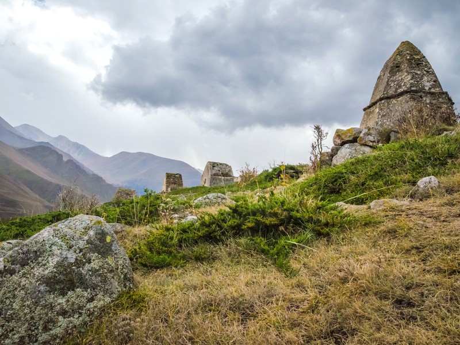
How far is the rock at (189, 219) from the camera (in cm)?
447.9
